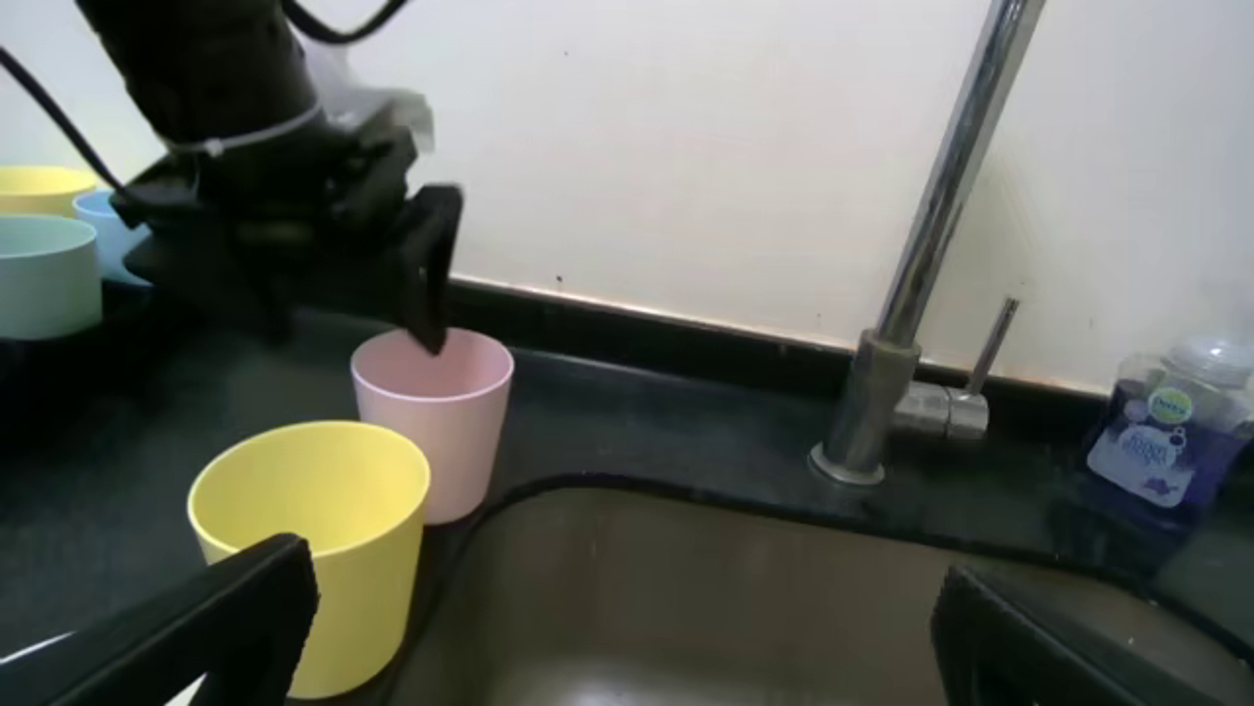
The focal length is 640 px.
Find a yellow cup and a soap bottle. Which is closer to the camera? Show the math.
Yellow cup: at (324, 481), depth ~ 26.2 cm
Soap bottle: at (1172, 432), depth ~ 38.7 cm
Depths: 26.2 < 38.7
Closer: yellow cup
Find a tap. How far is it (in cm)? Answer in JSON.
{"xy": [890, 403], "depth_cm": 38.4}
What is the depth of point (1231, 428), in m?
0.373
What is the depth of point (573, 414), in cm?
42.8
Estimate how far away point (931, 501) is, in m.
0.398
